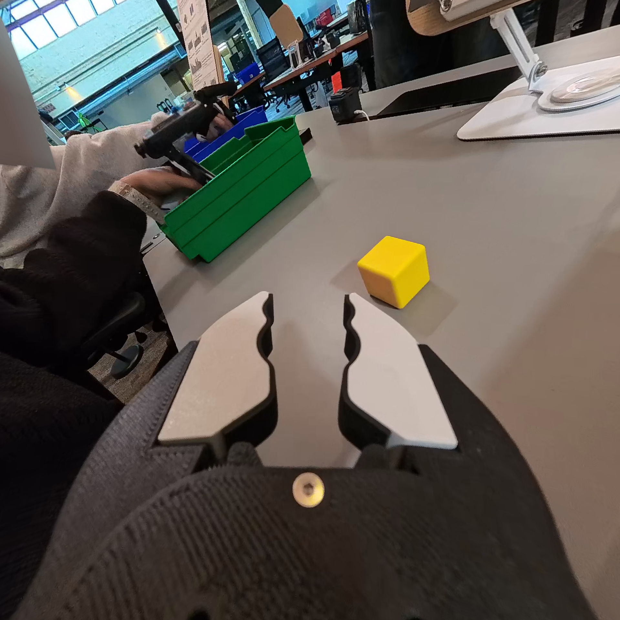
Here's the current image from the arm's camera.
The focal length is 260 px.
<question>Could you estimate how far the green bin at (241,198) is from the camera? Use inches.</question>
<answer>Roughly 17.5 in.</answer>
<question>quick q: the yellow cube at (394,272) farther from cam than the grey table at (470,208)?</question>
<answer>no</answer>
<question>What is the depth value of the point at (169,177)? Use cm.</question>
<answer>That's 43.0 cm.</answer>
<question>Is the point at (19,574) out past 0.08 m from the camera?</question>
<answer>yes</answer>
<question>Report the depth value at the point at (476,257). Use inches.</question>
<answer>That's 9.0 in.</answer>
